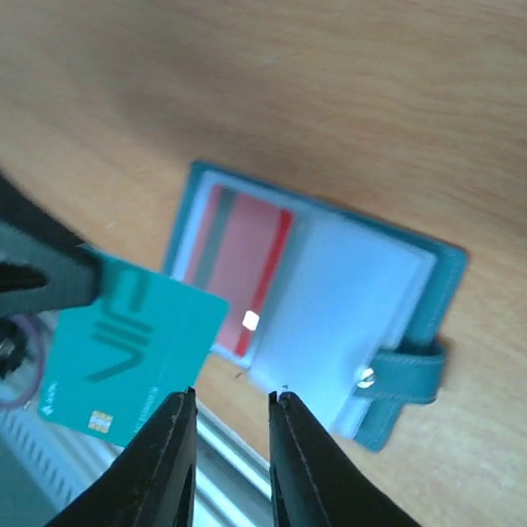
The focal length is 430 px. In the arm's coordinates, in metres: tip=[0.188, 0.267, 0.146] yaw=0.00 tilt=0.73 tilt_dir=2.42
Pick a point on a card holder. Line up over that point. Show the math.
Card holder: at (359, 291)
Where the gripper would land: (377, 339)
Gap right in the image ≈ -0.009 m
Gap up in the image ≈ 0.020 m
Image right, in the arm's axes = (cos(yaw), sin(yaw)) = (cos(0.00), sin(0.00)) = (1.000, 0.000)
Image up, in the arm's axes = (-sin(yaw), cos(yaw)) = (0.000, 1.000)
Move = gap right × image right + gap up × image up = -0.009 × (1.000, 0.000) + 0.020 × (0.000, 1.000) = (-0.009, 0.020) m
Goal = tip + move = (0.188, 0.267) + (-0.009, 0.020) = (0.179, 0.287) m
Length of the move = √((-0.009)² + 0.020²) = 0.022 m
Lined up before moving (within 0.02 m)? 0.022 ≥ 0.02, so no
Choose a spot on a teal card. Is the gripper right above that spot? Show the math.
Teal card: at (136, 354)
Where the gripper would land: (377, 339)
Gap right in the image ≈ -0.061 m
Gap up in the image ≈ 0.000 m
Image right, in the arm's axes = (cos(yaw), sin(yaw)) = (cos(0.00), sin(0.00)) = (1.000, 0.000)
Image up, in the arm's axes = (-sin(yaw), cos(yaw)) = (0.000, 1.000)
Move = gap right × image right + gap up × image up = -0.061 × (1.000, 0.000) + 0.000 × (0.000, 1.000) = (-0.061, 0.000) m
Goal = tip + move = (0.188, 0.267) + (-0.061, 0.000) = (0.127, 0.267) m
Length of the move = √((-0.061)² + 0.000²) = 0.061 m
Lined up (within 0.02 m)? 0.061 ≥ 0.02, so no
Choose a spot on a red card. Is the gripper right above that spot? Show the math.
Red card: at (244, 258)
Where the gripper would land: (377, 339)
Gap right in the image ≈ -0.073 m
Gap up in the image ≈ 0.035 m
Image right, in the arm's axes = (cos(yaw), sin(yaw)) = (cos(0.00), sin(0.00)) = (1.000, 0.000)
Image up, in the arm's axes = (-sin(yaw), cos(yaw)) = (0.000, 1.000)
Move = gap right × image right + gap up × image up = -0.073 × (1.000, 0.000) + 0.035 × (0.000, 1.000) = (-0.073, 0.035) m
Goal = tip + move = (0.188, 0.267) + (-0.073, 0.035) = (0.115, 0.302) m
Length of the move = √((-0.073)² + 0.035²) = 0.081 m
Lined up (within 0.02 m)? 0.081 ≥ 0.02, so no
